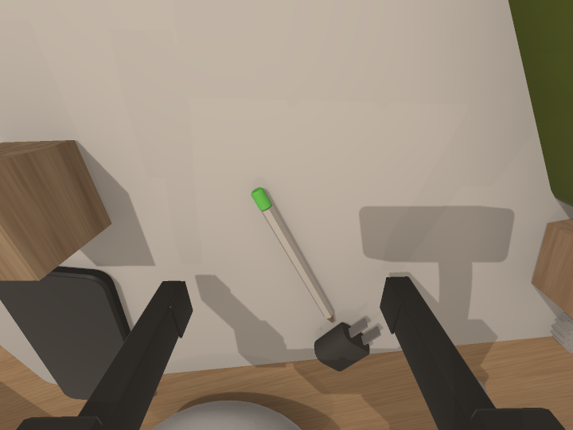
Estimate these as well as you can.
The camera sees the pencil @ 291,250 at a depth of 13.7cm.
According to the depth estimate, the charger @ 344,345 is 16.1cm from the camera.
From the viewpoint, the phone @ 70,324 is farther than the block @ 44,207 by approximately 7.0cm.
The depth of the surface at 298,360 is 19.9cm.
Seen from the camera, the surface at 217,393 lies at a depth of 23.1cm.
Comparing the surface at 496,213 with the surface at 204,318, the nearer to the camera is the surface at 496,213.
